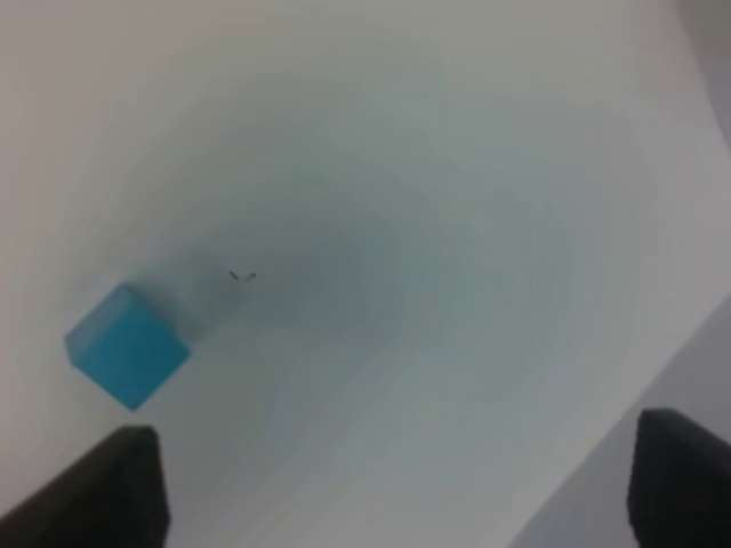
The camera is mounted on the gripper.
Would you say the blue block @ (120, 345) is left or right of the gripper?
left
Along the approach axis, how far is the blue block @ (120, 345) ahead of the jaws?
200 millimeters
